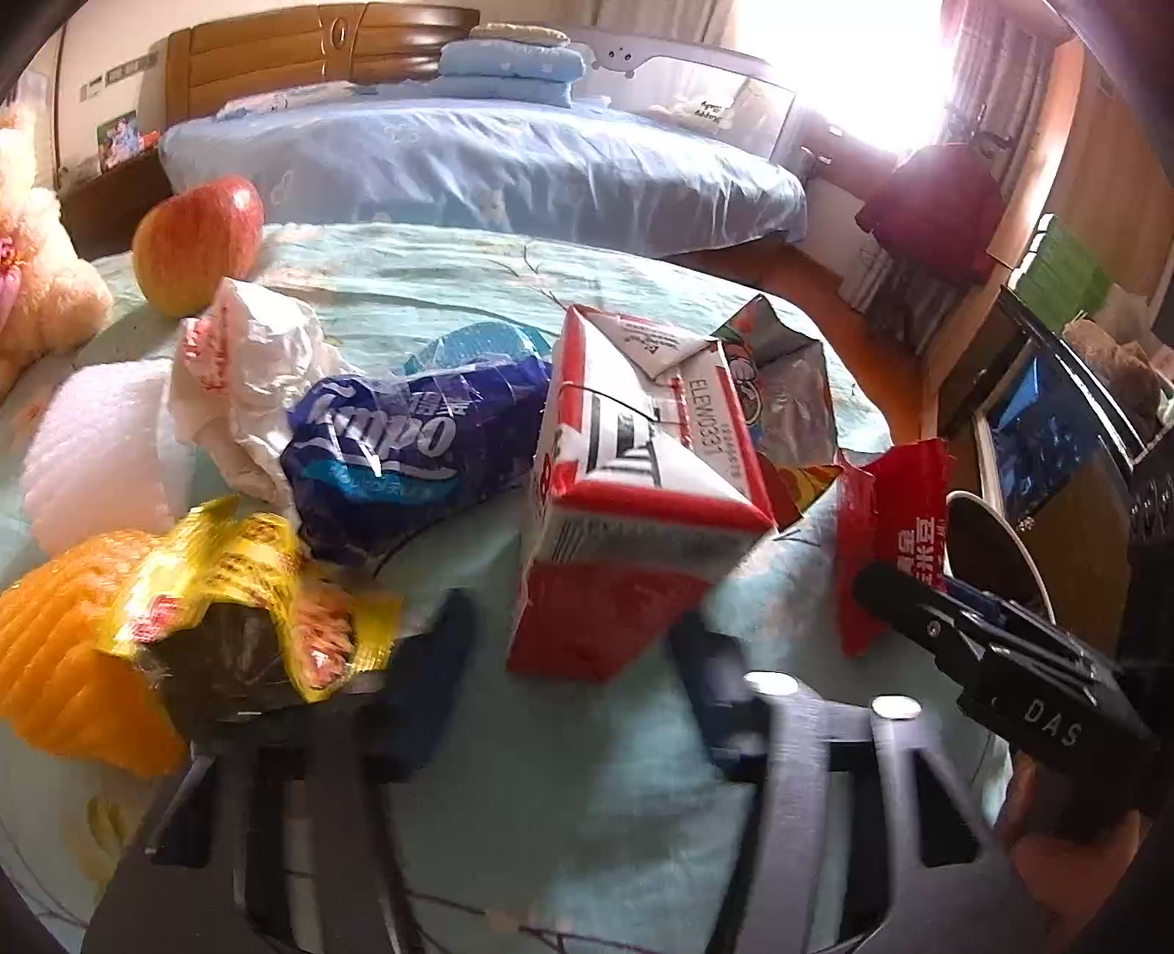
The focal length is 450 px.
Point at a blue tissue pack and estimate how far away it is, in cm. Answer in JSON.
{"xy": [381, 459], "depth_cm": 10.8}
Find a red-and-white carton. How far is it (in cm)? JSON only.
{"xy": [650, 501], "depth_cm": 5.7}
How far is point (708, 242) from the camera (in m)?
0.883
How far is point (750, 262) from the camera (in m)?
1.248
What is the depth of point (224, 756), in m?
0.050
